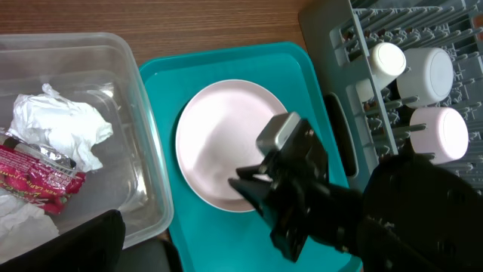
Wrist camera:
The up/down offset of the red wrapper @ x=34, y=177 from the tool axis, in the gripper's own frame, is 6.3 cm down.
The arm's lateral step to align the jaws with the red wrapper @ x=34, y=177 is 19.5 cm to the left.
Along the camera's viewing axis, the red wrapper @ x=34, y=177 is 22.8 cm out.
